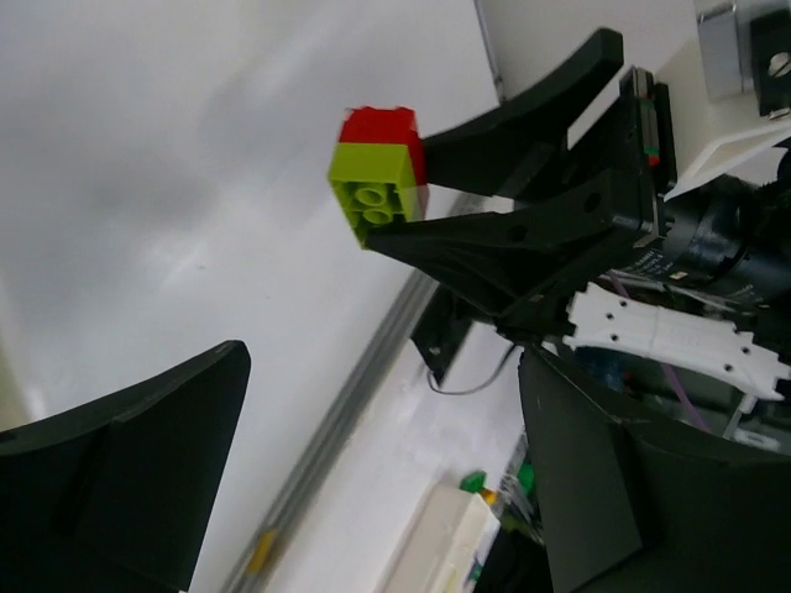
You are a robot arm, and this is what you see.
What's the fingertip-to-target distance if the target is the lime green brick at <372, 176> (inches)?
=> The fingertips are 3.3 in from the lime green brick at <372, 176>.
